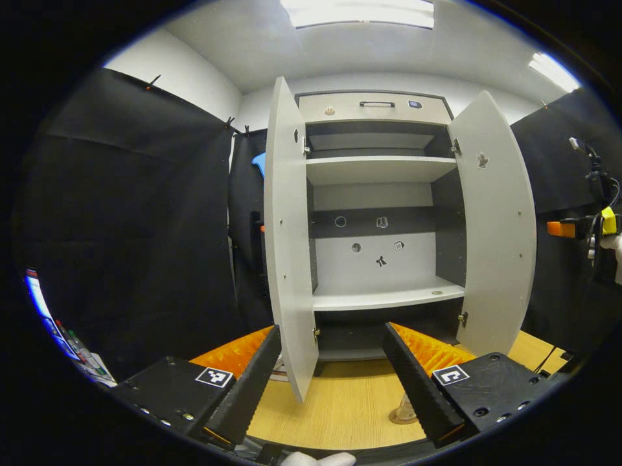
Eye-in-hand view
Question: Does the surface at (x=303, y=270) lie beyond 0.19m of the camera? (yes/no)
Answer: Yes

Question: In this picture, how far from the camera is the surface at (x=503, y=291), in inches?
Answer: 11.0in, roughly.

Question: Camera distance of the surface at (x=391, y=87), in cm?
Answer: It's 135.0cm away.

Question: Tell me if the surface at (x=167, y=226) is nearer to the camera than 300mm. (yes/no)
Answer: No

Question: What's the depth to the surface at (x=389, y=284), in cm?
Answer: Looks like 68.0cm.

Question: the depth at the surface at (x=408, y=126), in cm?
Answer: That's 51.1cm.

